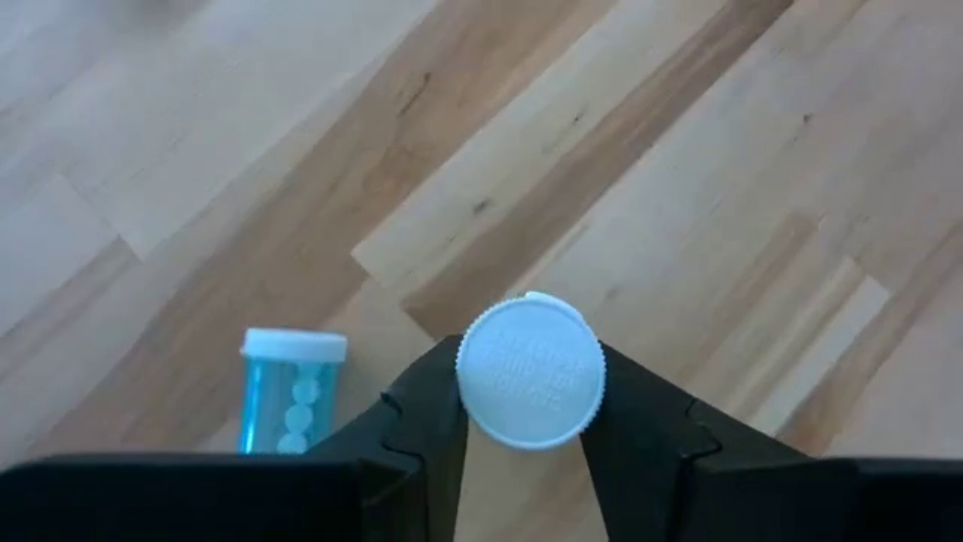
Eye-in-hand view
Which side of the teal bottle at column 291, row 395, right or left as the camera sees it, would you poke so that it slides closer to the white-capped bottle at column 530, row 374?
left

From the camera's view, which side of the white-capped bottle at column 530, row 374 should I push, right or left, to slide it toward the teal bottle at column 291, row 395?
right

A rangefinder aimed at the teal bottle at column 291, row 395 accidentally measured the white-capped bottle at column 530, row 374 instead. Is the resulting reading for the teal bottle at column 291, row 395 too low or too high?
too low

